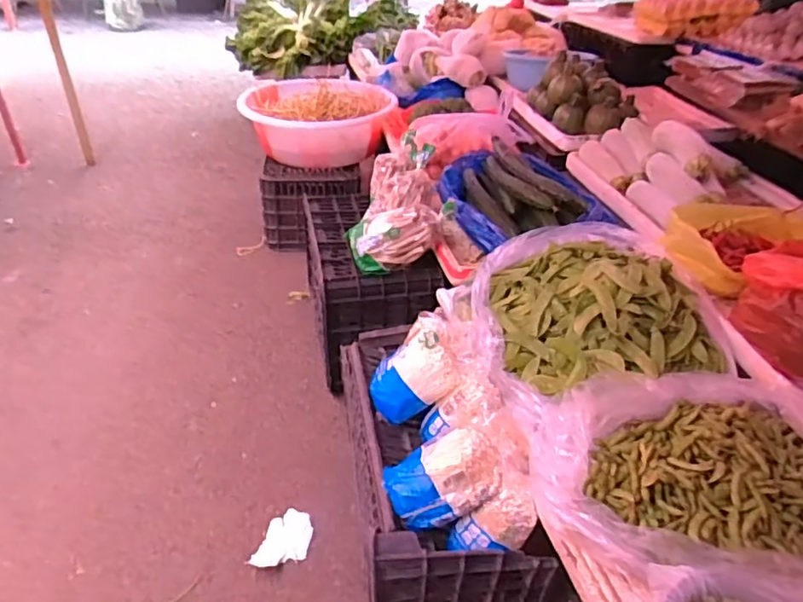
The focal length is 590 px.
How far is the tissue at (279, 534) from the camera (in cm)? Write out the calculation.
Edges: (293, 508), (258, 568)
Physical size ≈ 13.5 cm
Size in the image = √((293 - 258)² + (568 - 508)²) = 69 px
Depth = focal length × physical size / size in the image = 590 × 13.5 / 69 = 115.4 cm
